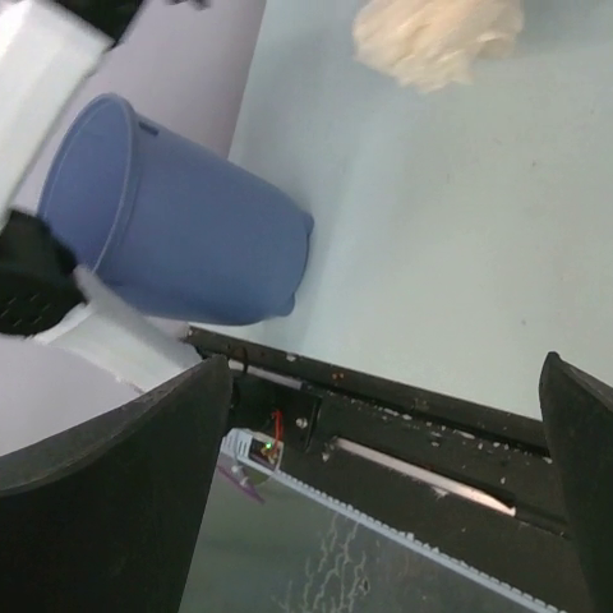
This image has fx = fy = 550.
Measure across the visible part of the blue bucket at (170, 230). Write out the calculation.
Actual size: about 34.0 cm
Edges: (54, 159), (294, 299)
Apparent size = sqrt((294 - 54)^2 + (299 - 159)^2) = 278 px
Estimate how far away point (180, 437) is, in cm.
11.3
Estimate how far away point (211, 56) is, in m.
0.969
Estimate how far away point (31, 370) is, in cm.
80.3
